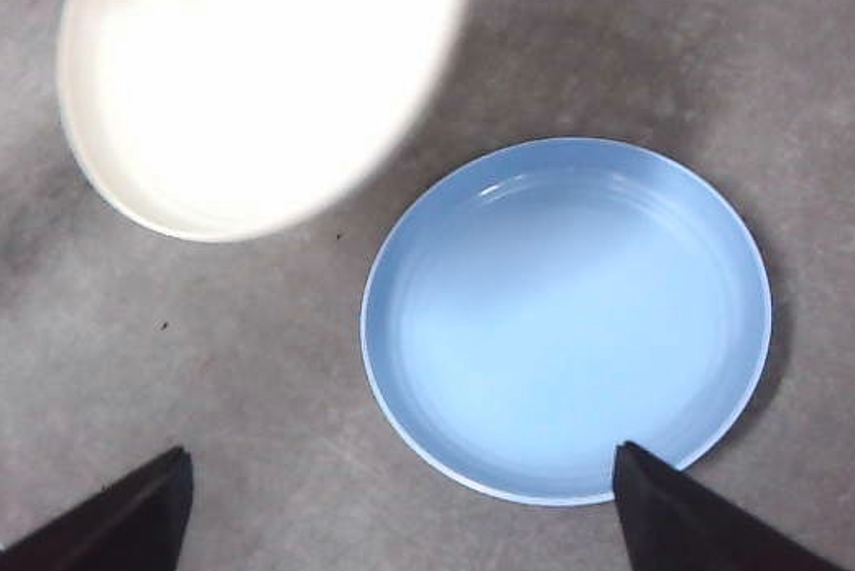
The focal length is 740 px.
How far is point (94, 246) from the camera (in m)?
0.506
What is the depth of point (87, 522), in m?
0.094
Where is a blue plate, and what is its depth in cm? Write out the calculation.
Position in the image: (566, 301)
Edges: (379, 400), (750, 239)
Size in pixels = √((750 - 379)² + (400 - 239)²) = 404 px
True size ≈ 19.7 cm
Distance = focal length · true size / size in pixels = 740 · 19.7 / 404 = 36.1 cm
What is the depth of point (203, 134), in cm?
33.8
